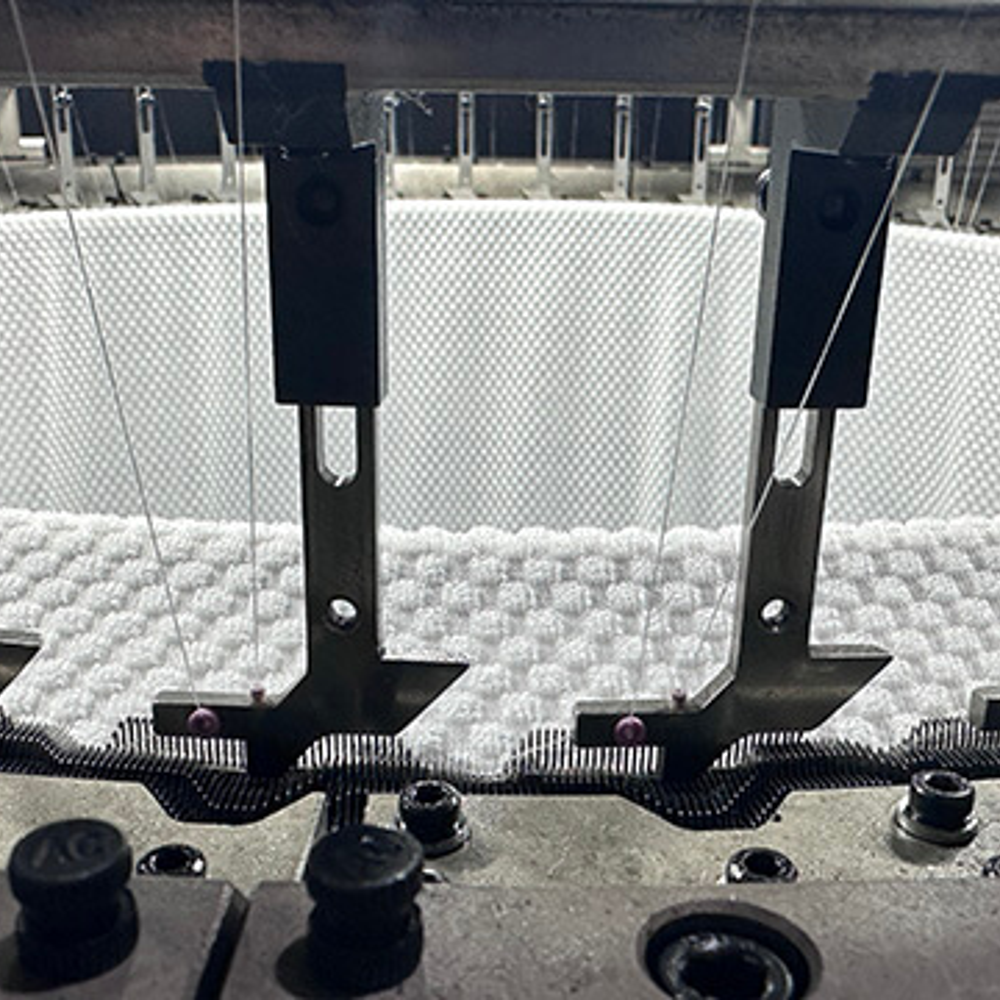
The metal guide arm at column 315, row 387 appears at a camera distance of 18 centimetres.
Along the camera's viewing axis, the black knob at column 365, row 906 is 14 centimetres out.
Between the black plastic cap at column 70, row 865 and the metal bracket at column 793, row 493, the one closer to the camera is the black plastic cap.
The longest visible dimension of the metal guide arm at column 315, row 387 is 7 centimetres.
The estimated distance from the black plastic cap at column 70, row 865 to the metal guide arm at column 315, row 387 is 6 centimetres.
